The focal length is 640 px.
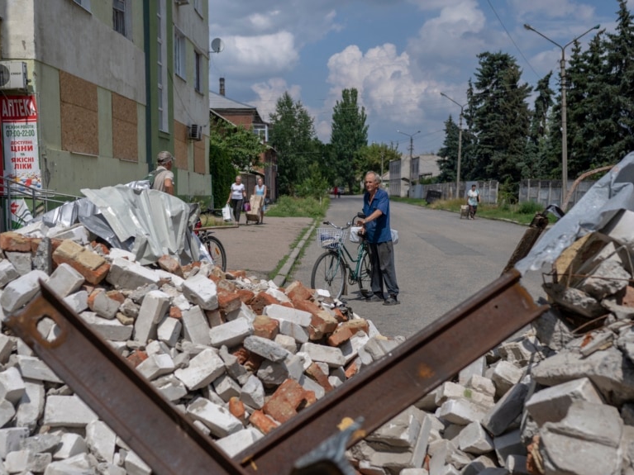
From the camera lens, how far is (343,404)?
2.64 meters

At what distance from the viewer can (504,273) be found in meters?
3.32

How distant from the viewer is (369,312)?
28.7 feet

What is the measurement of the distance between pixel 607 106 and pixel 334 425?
139ft

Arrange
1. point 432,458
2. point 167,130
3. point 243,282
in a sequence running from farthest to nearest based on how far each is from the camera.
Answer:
point 167,130, point 243,282, point 432,458

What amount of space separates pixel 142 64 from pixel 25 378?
1382 cm

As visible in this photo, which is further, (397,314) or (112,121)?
(112,121)

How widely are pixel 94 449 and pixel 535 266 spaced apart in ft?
9.54

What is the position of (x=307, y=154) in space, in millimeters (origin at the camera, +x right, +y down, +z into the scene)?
(-1135, -9334, 71942)

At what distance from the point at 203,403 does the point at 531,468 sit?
2244 mm

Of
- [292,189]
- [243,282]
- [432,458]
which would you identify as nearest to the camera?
[432,458]

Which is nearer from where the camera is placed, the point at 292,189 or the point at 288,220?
the point at 288,220

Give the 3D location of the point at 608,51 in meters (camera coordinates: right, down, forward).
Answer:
(18.15, -11.58, 40.32)

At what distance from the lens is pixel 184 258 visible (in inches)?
334

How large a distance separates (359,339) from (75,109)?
354 inches

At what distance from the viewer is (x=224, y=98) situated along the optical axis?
201 feet

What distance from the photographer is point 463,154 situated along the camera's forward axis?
2445 inches

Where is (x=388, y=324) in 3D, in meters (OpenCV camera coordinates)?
(0.90, 1.09, 8.00)

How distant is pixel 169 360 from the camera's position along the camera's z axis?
4582mm

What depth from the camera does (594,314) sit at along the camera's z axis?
3.66 metres

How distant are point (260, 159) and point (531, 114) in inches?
1040

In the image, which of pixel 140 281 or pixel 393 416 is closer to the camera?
pixel 393 416

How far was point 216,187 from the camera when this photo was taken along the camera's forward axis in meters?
30.1
